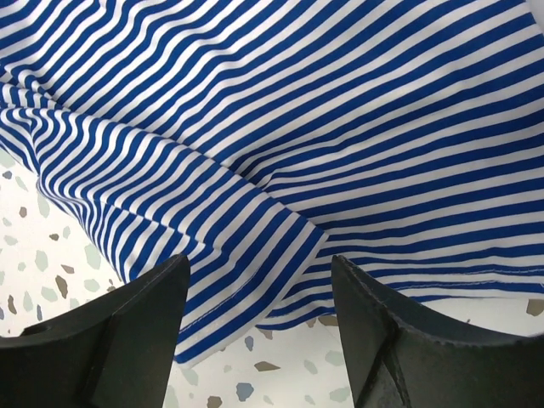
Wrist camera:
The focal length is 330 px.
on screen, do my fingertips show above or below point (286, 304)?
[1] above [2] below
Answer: [1] above
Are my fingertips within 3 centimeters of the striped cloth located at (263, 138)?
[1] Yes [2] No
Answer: [2] No
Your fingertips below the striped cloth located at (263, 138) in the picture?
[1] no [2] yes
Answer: [2] yes
